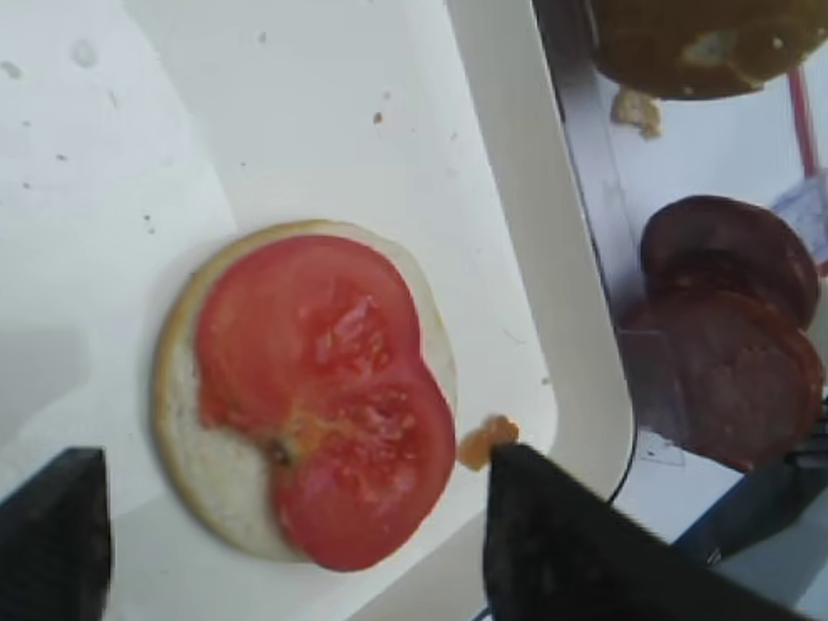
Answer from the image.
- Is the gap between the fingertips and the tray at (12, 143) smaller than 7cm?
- no
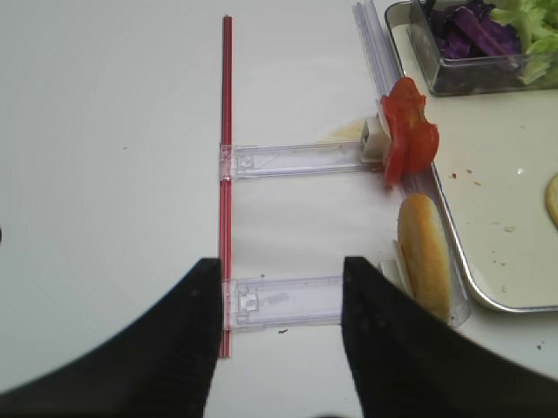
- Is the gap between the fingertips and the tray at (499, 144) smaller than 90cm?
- yes
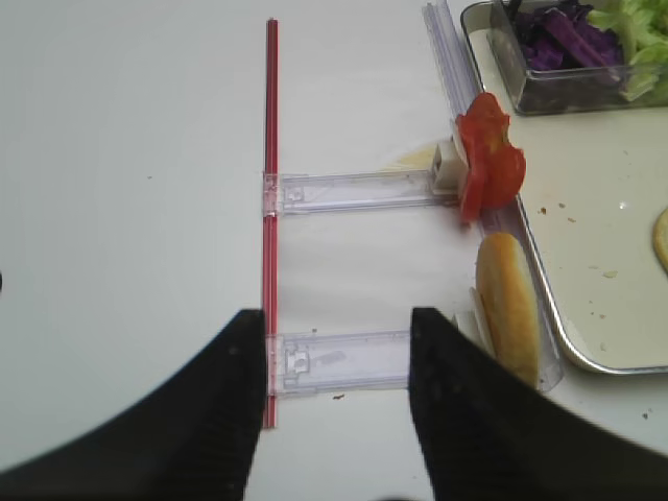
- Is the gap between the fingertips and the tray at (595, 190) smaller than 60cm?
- yes
